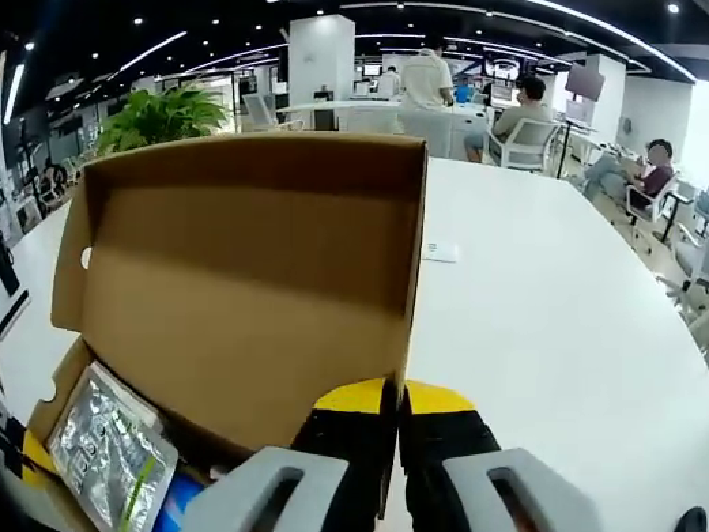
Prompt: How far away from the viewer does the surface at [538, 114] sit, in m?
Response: The depth is 1.798m.

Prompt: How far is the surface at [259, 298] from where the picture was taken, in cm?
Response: That's 16.1cm.

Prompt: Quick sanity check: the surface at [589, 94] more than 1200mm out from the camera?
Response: yes

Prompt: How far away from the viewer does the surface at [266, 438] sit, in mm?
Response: 120mm or so.

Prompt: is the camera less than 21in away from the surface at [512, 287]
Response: yes

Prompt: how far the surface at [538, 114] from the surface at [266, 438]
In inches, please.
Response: It's about 104.8in.

